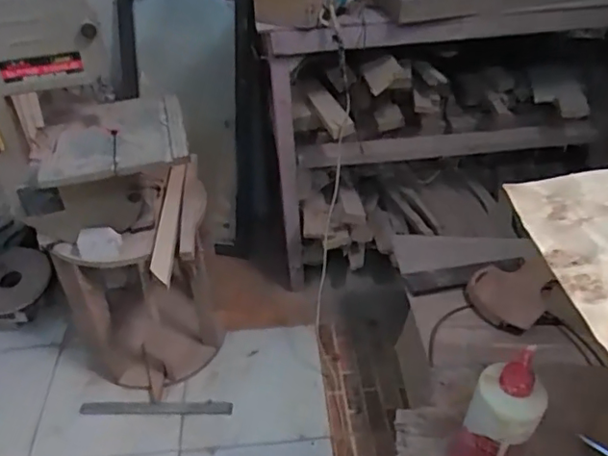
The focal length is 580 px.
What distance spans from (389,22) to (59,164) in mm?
769

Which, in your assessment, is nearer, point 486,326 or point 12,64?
point 12,64

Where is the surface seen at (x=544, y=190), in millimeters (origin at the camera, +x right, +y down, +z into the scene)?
(256, -39, 619)

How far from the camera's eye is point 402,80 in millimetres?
1436

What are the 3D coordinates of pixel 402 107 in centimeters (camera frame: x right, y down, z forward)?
(27.8, -34.1, 163.6)

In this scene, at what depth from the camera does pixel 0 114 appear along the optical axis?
43.24 inches

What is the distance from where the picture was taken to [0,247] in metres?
1.778

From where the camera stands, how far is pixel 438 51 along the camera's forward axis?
1435mm

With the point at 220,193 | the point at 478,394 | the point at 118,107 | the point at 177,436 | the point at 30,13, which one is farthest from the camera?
the point at 220,193

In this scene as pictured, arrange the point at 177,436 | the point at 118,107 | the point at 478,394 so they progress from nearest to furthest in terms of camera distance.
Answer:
the point at 478,394
the point at 118,107
the point at 177,436

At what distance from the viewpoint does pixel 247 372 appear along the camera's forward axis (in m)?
1.637

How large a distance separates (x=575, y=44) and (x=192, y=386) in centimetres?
134.9

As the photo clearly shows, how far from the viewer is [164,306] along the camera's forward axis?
1770 mm

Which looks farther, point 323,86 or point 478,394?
point 323,86

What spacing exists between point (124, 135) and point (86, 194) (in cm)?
16.5

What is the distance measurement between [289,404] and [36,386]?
0.737 m

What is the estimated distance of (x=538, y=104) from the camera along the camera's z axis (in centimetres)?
164.1

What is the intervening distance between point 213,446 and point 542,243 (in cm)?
116.6

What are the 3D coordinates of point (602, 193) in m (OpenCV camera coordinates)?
(0.307, -0.035, 0.601)

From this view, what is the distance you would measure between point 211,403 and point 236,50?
3.282 ft

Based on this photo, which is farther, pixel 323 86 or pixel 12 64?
pixel 323 86

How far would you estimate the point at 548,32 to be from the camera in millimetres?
1392

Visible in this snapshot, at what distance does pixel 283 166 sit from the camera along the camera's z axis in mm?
1579
